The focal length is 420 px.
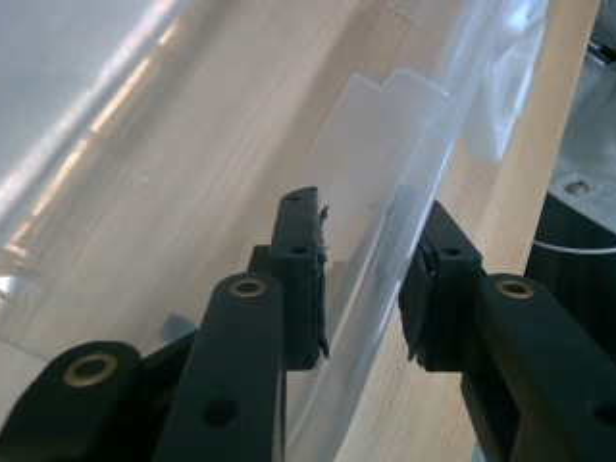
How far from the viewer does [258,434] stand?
46 millimetres

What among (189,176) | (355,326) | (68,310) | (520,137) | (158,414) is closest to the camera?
(158,414)

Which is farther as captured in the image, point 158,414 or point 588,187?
point 588,187

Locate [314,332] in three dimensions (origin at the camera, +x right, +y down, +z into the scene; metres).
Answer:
(0.001, 0.019, 0.077)

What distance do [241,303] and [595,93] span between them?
331mm

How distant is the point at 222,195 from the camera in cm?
17.2

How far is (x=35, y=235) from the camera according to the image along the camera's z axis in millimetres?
154

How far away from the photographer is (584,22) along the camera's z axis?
24.1 cm

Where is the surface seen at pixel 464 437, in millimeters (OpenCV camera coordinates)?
(65, 86, 171)

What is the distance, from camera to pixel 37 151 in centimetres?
16.1

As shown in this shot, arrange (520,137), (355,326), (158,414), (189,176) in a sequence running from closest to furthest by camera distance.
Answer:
(158,414) < (355,326) < (189,176) < (520,137)

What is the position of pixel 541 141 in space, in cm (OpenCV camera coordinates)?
(12.3, -4.7, 21.4)

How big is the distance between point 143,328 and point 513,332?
0.432 ft

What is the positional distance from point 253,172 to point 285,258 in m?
0.107

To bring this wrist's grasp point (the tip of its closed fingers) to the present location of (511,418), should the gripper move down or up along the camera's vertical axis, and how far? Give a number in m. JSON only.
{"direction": "down", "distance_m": 0.021}

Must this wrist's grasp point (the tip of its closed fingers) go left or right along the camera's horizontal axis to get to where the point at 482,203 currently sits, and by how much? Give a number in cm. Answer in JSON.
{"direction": "right", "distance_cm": 7.0}

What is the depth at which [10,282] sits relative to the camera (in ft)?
0.490

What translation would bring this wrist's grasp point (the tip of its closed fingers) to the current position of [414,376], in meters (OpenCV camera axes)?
(0.030, 0.053, 0.059)

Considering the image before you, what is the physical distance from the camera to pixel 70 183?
161 millimetres

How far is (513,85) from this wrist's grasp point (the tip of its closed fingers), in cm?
8.3

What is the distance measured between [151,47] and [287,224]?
5.39 inches

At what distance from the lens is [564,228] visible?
0.214 metres

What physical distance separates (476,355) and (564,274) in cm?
17.0

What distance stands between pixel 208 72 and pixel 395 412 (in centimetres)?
16.4

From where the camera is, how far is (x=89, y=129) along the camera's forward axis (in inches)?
6.58

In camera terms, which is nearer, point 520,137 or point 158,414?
point 158,414

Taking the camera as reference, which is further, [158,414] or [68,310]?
[68,310]
